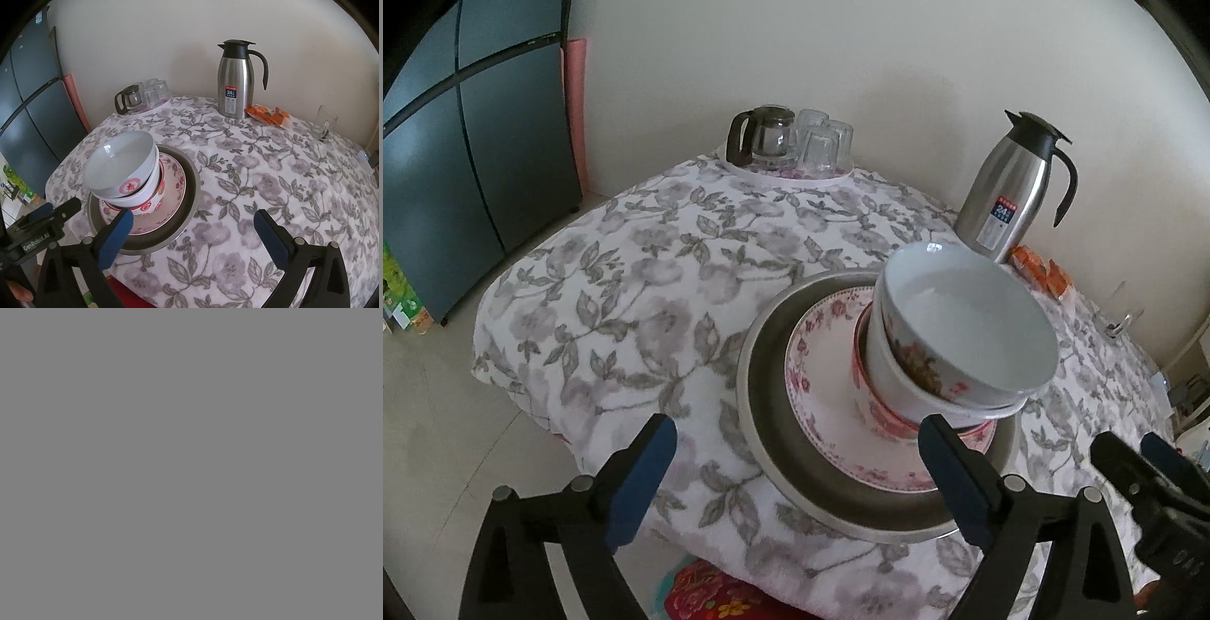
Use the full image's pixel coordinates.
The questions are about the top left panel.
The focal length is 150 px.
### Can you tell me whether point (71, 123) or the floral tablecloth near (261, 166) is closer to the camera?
floral tablecloth near (261, 166)

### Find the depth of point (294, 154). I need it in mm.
339

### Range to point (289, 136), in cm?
38.8

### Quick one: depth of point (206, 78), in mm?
568

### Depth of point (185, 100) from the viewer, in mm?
612

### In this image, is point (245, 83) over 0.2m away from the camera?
Yes.

